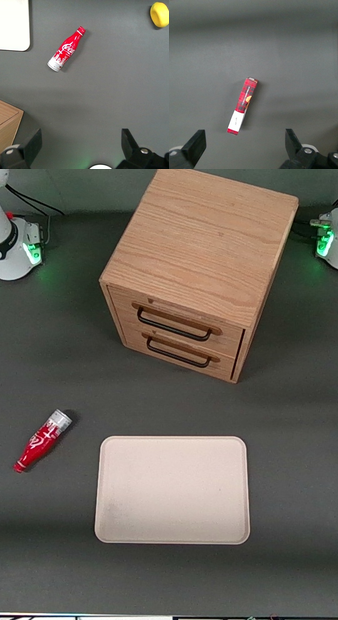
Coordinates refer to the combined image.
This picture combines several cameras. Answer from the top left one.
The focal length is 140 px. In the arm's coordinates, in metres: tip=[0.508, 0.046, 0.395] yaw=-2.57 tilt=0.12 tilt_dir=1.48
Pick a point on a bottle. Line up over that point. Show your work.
Bottle: at (65, 53)
Going straight down, the gripper lands at: (94, 75)
Error right in the picture ~ -0.100 m
Error up in the picture ~ 0.090 m
Picture right, in the arm's axes = (cos(yaw), sin(yaw)) = (cos(-2.57), sin(-2.57)) = (-0.841, -0.541)
Picture up, in the arm's axes = (-sin(yaw), cos(yaw)) = (0.541, -0.841)
Move = error right * picture right + error up * picture up = -0.100 * (-0.841, -0.541) + 0.090 * (0.541, -0.841) = (0.133, -0.022) m
Target = tip + move = (0.508, 0.046) + (0.133, -0.022) = (0.641, 0.024) m
Length of the move = sqrt(0.133**2 + (-0.022)**2) = 0.135 m
Lined up to begin with (within 0.02 m)? 0.135 >= 0.02, so no
